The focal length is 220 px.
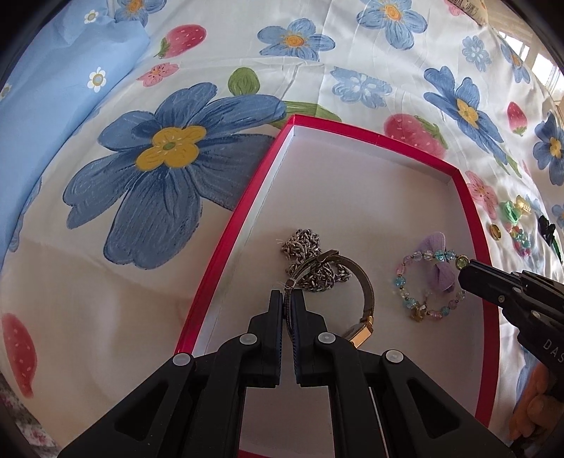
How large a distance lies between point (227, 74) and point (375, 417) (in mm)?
402

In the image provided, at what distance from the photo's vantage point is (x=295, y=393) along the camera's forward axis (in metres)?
0.104

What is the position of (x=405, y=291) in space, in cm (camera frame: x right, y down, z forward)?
(8.9, 3.7, 14.1)

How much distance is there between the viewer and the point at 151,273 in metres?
0.133

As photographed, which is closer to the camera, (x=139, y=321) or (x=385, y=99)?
(x=139, y=321)

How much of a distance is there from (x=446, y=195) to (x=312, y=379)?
24.6 cm

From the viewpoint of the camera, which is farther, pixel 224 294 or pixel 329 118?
pixel 329 118

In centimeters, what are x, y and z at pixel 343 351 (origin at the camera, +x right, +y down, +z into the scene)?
(2.1, 4.0, 7.0)

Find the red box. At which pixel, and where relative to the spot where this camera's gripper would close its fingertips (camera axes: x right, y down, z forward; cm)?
[226, 233], offset (-3.6, -4.0, -0.3)

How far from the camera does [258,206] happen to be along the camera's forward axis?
16.7 centimetres

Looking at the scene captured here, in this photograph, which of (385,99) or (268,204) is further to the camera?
(385,99)

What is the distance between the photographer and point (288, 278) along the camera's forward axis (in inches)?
5.61

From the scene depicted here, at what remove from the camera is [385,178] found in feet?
0.662

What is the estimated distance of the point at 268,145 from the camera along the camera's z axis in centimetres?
20.3

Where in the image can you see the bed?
(88, 282)

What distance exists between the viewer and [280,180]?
0.188 metres

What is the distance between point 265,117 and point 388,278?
21.5 centimetres

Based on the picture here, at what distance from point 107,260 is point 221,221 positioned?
0.331 feet

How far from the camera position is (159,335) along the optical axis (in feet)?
0.364
